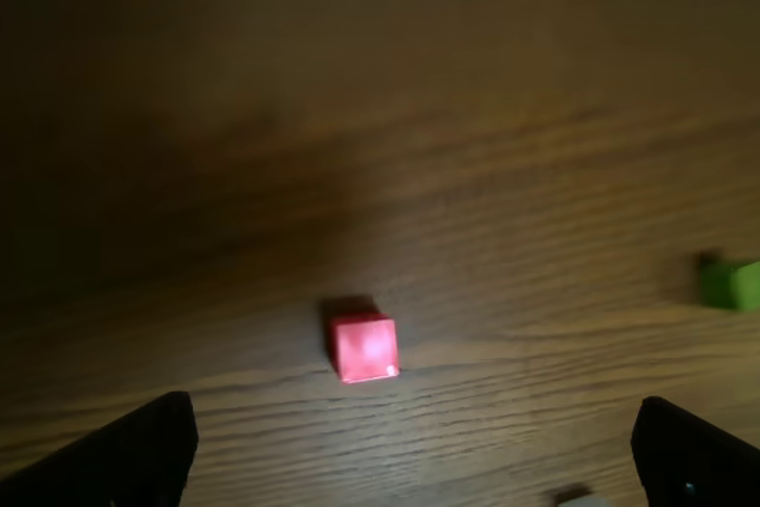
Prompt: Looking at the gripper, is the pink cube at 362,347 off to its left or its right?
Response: left

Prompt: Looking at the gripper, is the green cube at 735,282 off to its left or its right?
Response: right

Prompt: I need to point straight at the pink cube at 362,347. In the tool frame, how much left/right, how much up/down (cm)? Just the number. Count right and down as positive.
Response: [-2.3, 5.0]

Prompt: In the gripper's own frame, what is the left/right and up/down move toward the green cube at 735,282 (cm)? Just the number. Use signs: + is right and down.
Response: [18.6, 5.7]

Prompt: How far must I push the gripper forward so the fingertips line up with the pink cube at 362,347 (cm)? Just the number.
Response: 9.0

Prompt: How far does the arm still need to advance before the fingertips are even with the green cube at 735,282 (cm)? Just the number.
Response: 16.4

